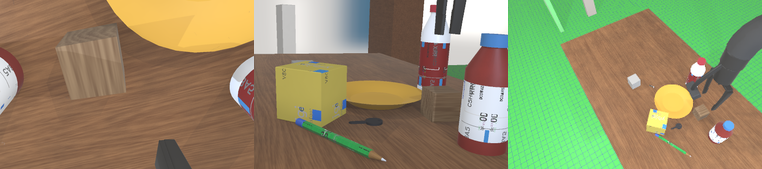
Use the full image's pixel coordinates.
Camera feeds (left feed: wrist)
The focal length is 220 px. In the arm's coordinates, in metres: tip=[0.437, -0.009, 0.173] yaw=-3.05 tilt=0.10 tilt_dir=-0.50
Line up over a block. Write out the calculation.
Block: pixel (92, 62)
Where the gripper would land: (92, 69)
Error right in the picture ~ 0.001 m
Error up in the picture ~ 0.006 m
Picture right, in the arm's axes = (cos(yaw), sin(yaw)) = (cos(-3.05), sin(-3.05)) = (-0.996, -0.091)
Picture up, in the arm's axes = (-sin(yaw), cos(yaw)) = (0.091, -0.996)
Move = error right * picture right + error up * picture up = 0.001 * (-0.996, -0.091) + 0.006 * (0.091, -0.996) = (0.000, -0.006) m
Goal = tip + move = (0.437, -0.009) + (0.000, -0.006) = (0.437, -0.015) m
Distance to move = sqrt(0.000**2 + (-0.006)**2) = 0.006 m
Lined up to begin with (within 0.02 m)? 0.006 < 0.02, so yes
